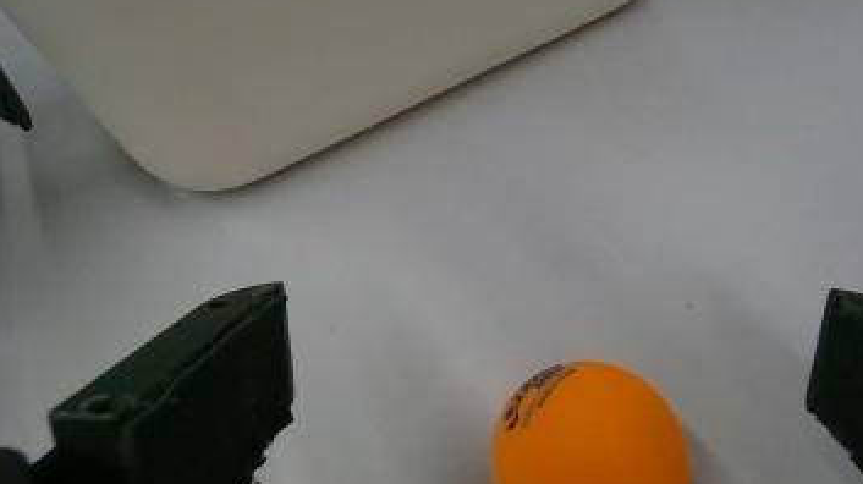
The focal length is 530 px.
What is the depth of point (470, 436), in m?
0.136
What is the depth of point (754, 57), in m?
0.224
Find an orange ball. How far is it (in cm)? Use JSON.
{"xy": [587, 463], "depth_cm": 9.5}
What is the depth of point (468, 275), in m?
0.168
